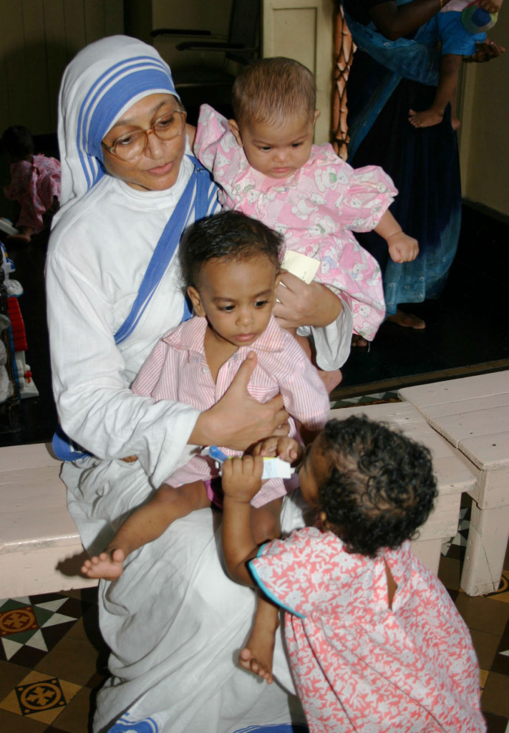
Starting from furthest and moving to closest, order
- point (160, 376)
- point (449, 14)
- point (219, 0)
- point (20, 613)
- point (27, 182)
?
point (219, 0)
point (27, 182)
point (449, 14)
point (20, 613)
point (160, 376)

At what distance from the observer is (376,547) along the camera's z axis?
5.32 ft

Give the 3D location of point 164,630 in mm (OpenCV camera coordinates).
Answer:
(-221, 649, 1879)

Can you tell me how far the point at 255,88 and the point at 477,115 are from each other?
4.40 m

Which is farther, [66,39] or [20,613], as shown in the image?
[66,39]

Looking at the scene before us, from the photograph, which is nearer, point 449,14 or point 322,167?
point 322,167

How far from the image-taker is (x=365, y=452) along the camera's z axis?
1.59m

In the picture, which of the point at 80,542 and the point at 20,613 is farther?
the point at 20,613

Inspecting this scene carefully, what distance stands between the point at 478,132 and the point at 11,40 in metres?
6.12

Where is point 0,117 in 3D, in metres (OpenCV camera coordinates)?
(-3.15, -3.08, 9.48)

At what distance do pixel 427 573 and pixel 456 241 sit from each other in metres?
3.68

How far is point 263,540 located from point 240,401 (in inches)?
13.7

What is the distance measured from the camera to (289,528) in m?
1.98

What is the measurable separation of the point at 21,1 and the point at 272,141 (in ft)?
27.9

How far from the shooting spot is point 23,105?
31.2 feet

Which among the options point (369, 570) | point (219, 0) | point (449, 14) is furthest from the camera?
point (219, 0)

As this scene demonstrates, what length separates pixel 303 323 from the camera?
2143 mm

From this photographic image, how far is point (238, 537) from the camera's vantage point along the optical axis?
176 centimetres

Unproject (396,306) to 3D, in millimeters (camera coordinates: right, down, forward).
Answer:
(1011, -424, 5434)

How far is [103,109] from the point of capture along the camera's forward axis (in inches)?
70.4

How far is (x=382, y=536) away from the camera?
5.24 ft

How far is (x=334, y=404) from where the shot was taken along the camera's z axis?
3959 millimetres

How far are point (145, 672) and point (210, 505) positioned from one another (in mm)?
437
